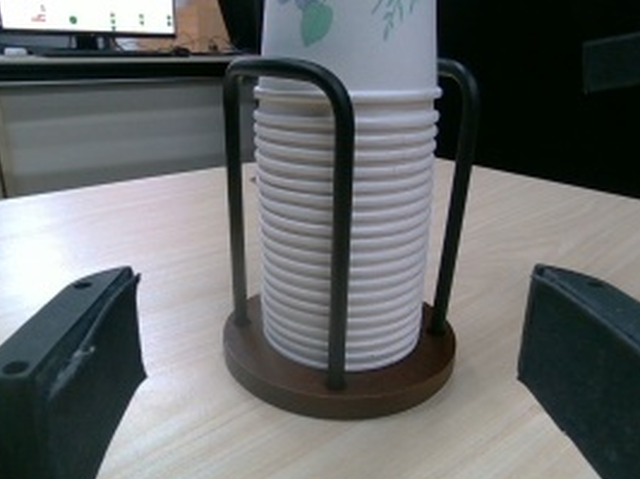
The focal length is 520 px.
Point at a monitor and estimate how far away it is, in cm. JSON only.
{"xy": [87, 8], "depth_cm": 165.1}
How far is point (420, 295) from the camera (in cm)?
22.0
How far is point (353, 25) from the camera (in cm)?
16.7
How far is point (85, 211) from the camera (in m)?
0.439
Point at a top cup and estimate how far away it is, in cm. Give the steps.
Location: (348, 22)
Edges: (264, 35), (435, 35)
Apparent size = 435 − 264 = 171 px
Physical size ≈ 6.0 cm
Depth = focal length × physical size / apparent size = 520 × 6.0 / 171 = 18.2 cm
